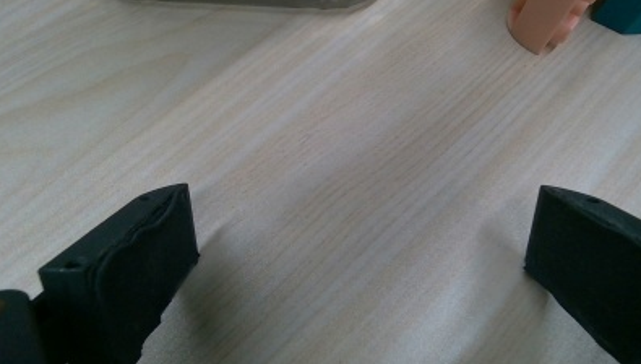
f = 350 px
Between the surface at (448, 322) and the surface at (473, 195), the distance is 38 millimetres.
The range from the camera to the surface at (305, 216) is 106 millimetres.
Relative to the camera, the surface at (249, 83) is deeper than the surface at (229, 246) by 25 millimetres.
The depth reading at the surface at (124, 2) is 148 millimetres.
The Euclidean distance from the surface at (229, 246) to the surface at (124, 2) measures 118 millimetres.
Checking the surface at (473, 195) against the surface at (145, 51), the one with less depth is the surface at (473, 195).
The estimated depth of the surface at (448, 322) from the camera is 92 millimetres.
